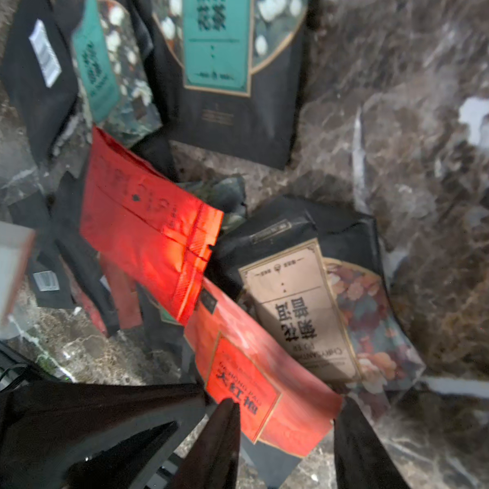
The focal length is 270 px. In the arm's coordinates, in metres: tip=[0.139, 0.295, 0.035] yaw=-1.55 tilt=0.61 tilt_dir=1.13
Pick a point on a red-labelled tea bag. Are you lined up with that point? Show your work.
Red-labelled tea bag: at (298, 402)
Going straight down, the gripper lands at: (297, 391)
Offset right in the picture ~ 0.001 m
Offset up in the picture ~ -0.004 m
Picture right, in the arm's axes = (cos(yaw), sin(yaw)) = (cos(-1.55), sin(-1.55)) = (0.021, -1.000)
Picture up, in the arm's axes = (-sin(yaw), cos(yaw)) = (1.000, 0.021)
Move = offset right * picture right + offset up * picture up = 0.001 * (0.021, -1.000) + (-0.004) * (1.000, 0.021) = (-0.004, -0.001) m
Target = tip + move = (0.139, 0.295) + (-0.004, -0.001) = (0.135, 0.294) m
Length of the move = sqrt((-0.004)**2 + (-0.001)**2) = 0.004 m
Lined up (within 0.02 m)? 0.004 < 0.02, so yes
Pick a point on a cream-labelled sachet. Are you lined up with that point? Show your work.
Cream-labelled sachet: at (298, 305)
Going straight down, the gripper lands at: (297, 391)
Offset right in the picture ~ -0.002 m
Offset up in the picture ~ 0.030 m
Picture right, in the arm's axes = (cos(yaw), sin(yaw)) = (cos(-1.55), sin(-1.55)) = (0.021, -1.000)
Picture up, in the arm's axes = (-sin(yaw), cos(yaw)) = (1.000, 0.021)
Move = offset right * picture right + offset up * picture up = -0.002 * (0.021, -1.000) + 0.030 * (1.000, 0.021) = (0.030, 0.003) m
Target = tip + move = (0.139, 0.295) + (0.030, 0.003) = (0.169, 0.298) m
Length of the move = sqrt(0.030**2 + 0.003**2) = 0.030 m
Lined up (within 0.02 m)? 0.030 >= 0.02, so no
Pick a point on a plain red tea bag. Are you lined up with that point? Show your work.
Plain red tea bag: at (145, 225)
Going straight down, the gripper lands at: (297, 391)
Offset right in the picture ~ -0.072 m
Offset up in the picture ~ 0.055 m
Picture right, in the arm's axes = (cos(yaw), sin(yaw)) = (cos(-1.55), sin(-1.55)) = (0.021, -1.000)
Picture up, in the arm's axes = (-sin(yaw), cos(yaw)) = (1.000, 0.021)
Move = offset right * picture right + offset up * picture up = -0.072 * (0.021, -1.000) + 0.055 * (1.000, 0.021) = (0.053, 0.073) m
Target = tip + move = (0.139, 0.295) + (0.053, 0.073) = (0.192, 0.368) m
Length of the move = sqrt(0.053**2 + 0.073**2) = 0.090 m
Lined up (within 0.02 m)? 0.090 >= 0.02, so no
